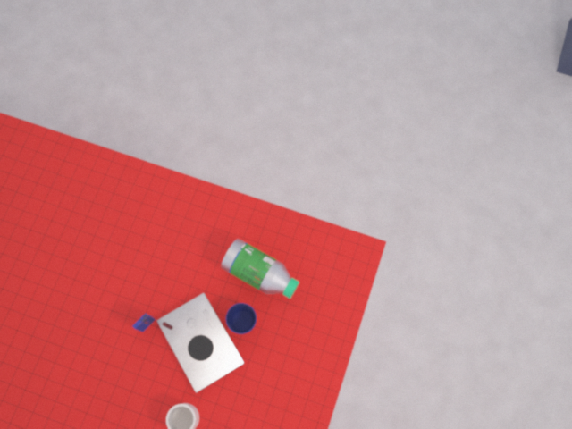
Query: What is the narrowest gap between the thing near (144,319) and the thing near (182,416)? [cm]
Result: 12.5
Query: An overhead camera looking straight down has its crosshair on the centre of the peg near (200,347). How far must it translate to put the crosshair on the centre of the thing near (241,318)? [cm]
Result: 7.5
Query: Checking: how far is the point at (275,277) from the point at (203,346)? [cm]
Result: 15.1
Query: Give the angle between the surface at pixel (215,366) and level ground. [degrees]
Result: 0
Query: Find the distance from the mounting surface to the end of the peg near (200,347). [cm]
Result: 1.2
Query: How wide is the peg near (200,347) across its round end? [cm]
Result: 3.9
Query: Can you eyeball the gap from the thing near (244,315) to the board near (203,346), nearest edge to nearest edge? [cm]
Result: 1.0
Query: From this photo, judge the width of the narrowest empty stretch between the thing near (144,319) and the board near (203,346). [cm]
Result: 0.5
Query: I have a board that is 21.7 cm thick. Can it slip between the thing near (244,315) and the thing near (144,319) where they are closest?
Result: No
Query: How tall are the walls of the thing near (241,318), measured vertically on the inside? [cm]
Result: 3.1
